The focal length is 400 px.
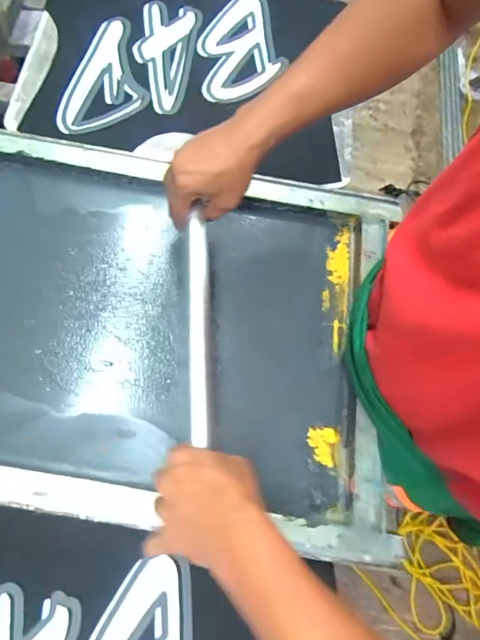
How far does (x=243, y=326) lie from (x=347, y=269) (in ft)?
0.594

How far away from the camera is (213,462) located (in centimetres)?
36.7

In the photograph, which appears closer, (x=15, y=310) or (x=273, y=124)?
(x=273, y=124)

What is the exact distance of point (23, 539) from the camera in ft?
1.580

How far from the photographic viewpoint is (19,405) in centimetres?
48.8

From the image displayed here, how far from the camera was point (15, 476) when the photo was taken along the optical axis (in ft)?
1.475

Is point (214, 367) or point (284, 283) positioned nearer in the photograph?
point (214, 367)

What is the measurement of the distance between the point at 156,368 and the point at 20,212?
30.0 centimetres

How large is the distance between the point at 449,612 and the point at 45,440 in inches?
53.81

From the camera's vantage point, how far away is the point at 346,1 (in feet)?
2.647

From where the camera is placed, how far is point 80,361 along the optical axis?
1.678 ft

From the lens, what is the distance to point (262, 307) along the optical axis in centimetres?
58.3

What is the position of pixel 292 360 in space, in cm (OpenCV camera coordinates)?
(6.8, 5.2, 57.8)

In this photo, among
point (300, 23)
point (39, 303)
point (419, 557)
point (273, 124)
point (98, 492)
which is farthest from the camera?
point (419, 557)

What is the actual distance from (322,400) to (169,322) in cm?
23.0

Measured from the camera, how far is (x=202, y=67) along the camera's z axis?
0.661 m

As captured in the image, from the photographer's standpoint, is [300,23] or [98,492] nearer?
[98,492]

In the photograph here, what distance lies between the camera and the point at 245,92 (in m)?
0.670

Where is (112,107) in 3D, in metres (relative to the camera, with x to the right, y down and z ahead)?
(-0.208, -0.347, 0.605)

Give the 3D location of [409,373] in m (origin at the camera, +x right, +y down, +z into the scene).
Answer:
(0.131, 0.040, 0.346)

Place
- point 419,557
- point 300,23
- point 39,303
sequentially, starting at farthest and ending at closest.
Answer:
1. point 419,557
2. point 300,23
3. point 39,303

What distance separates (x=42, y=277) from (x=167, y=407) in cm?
24.9

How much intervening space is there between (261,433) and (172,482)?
0.197m
